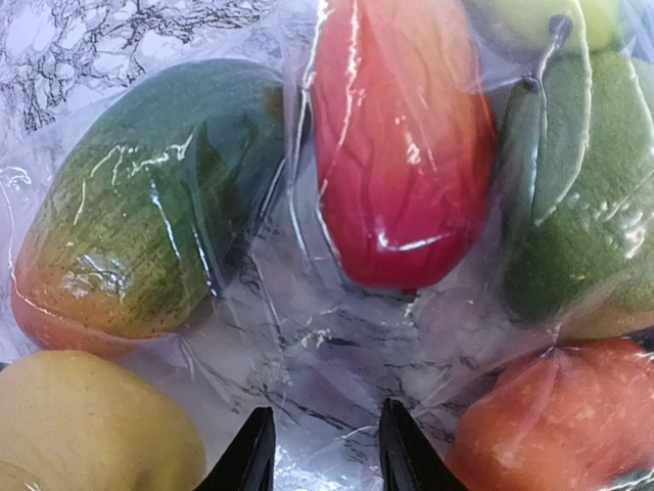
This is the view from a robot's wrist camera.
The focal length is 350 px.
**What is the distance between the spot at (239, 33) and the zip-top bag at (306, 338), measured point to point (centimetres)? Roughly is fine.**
13 cm.

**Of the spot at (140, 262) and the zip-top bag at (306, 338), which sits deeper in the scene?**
The zip-top bag at (306, 338).

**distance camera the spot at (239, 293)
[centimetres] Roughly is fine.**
12 cm.

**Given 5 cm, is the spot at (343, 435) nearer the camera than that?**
No.

